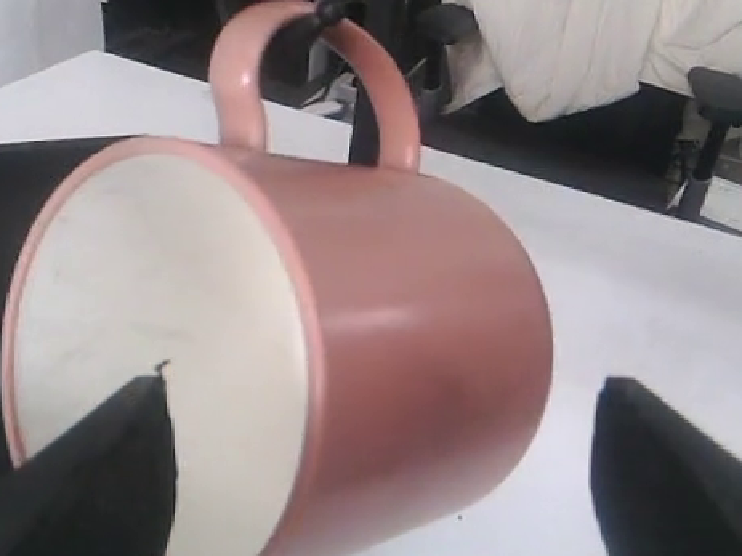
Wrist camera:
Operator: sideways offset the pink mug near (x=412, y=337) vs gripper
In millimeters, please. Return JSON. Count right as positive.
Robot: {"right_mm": 4}
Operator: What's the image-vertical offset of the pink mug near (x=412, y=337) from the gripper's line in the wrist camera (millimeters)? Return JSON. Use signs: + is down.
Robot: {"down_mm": -6}
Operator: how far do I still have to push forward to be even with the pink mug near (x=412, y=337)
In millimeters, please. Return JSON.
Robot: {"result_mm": 18}
